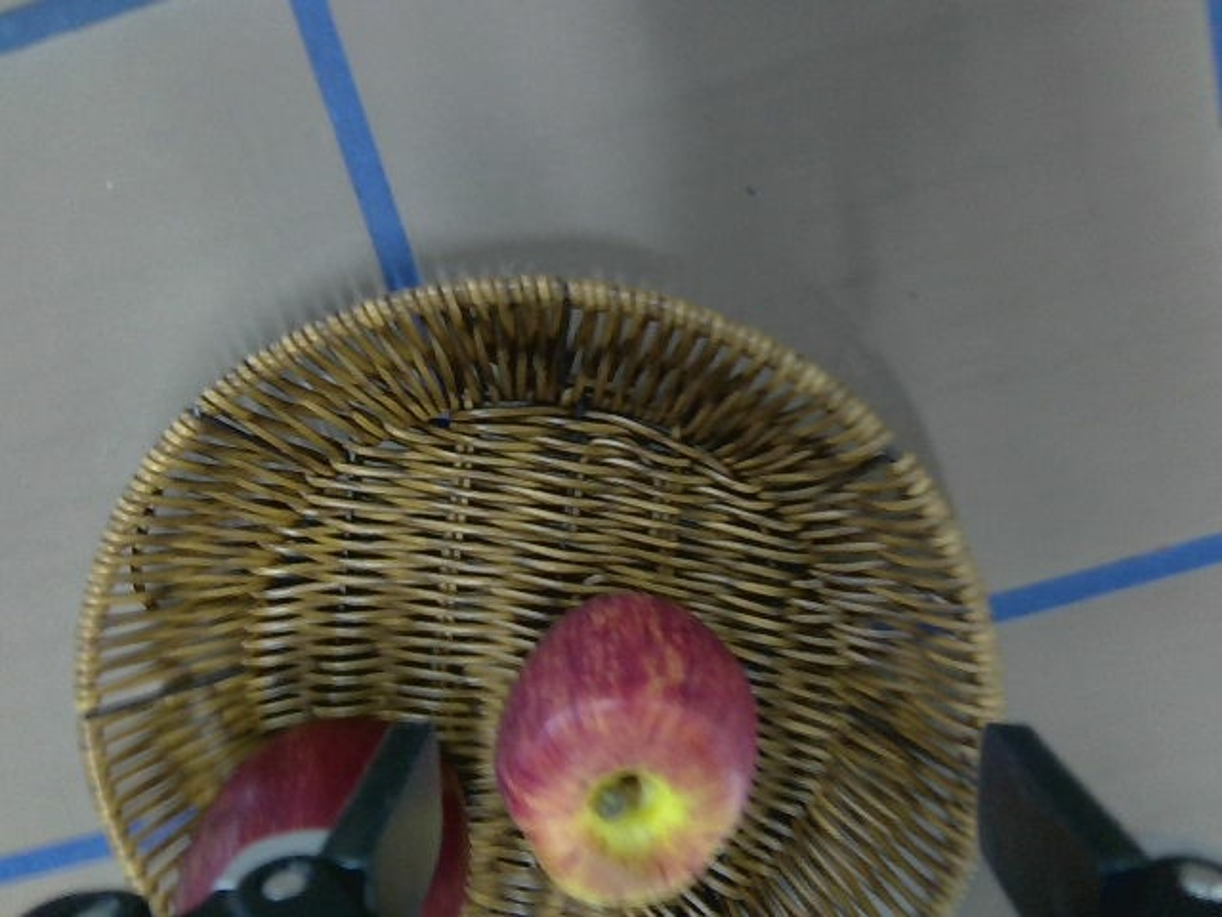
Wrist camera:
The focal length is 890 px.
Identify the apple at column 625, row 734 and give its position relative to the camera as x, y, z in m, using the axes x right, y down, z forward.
(-0.001, 0.069, 0.222)
